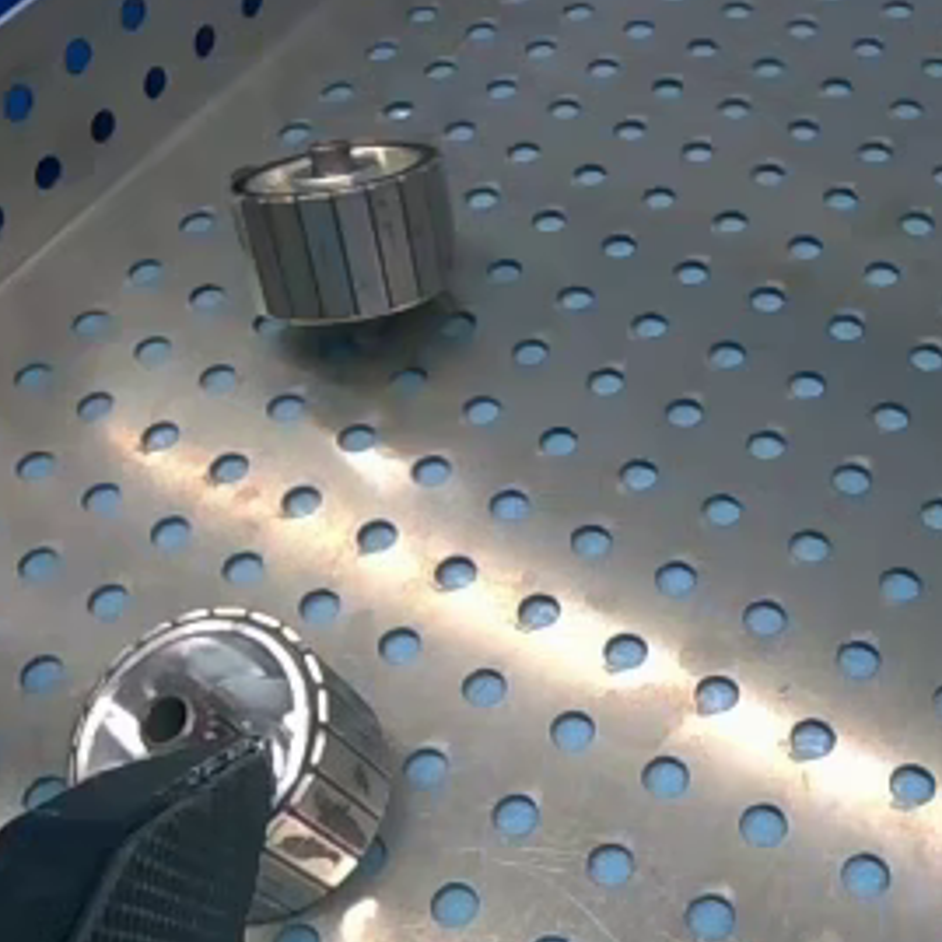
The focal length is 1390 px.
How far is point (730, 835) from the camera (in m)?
0.199
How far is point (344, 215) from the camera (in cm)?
22.7
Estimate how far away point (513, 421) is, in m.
0.243
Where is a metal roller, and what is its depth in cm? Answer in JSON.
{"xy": [344, 222], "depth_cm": 22.8}
